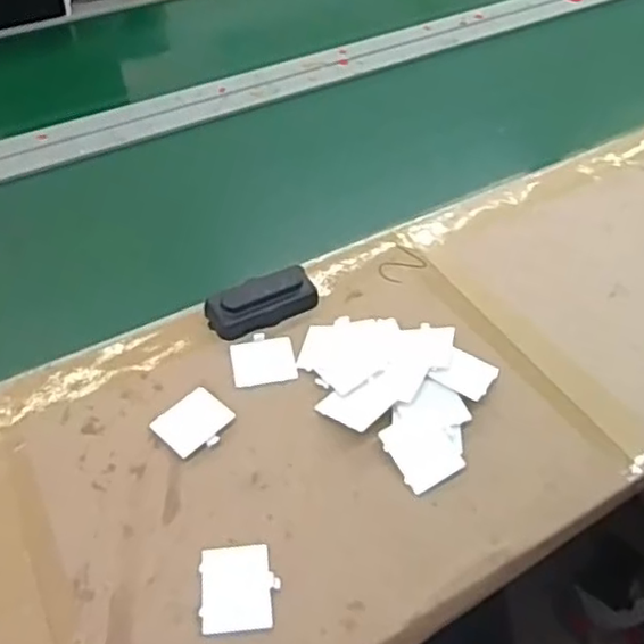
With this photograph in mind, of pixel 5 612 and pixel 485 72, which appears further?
pixel 485 72

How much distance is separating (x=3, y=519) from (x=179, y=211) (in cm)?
42.3

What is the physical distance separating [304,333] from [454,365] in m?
0.140

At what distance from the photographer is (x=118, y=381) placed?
25.49 inches

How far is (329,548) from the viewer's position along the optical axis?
56.3 centimetres

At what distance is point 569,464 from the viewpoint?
0.617 meters

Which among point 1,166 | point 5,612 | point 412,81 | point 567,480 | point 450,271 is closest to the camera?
point 5,612

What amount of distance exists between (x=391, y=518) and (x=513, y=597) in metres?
0.660

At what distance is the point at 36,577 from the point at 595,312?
21.81 inches

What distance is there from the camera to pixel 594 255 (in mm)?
794

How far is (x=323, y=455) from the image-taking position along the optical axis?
0.607 metres

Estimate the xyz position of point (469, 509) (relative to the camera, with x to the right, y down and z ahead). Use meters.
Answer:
(0.111, 0.137, 0.586)

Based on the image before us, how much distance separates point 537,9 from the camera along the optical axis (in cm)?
118.1

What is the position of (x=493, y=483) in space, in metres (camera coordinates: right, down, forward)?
(0.133, 0.121, 0.600)

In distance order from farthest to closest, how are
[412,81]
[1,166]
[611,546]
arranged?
1. [611,546]
2. [412,81]
3. [1,166]

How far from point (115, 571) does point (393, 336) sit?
0.993ft

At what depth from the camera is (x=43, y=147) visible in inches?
33.96

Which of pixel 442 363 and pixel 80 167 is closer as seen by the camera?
pixel 442 363

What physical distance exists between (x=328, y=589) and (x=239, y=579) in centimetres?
6.3

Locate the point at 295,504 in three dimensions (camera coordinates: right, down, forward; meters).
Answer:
(-0.022, 0.135, 0.581)

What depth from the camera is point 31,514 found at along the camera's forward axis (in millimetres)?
562

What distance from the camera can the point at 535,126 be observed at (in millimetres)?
942

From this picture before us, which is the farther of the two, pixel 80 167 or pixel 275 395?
pixel 80 167
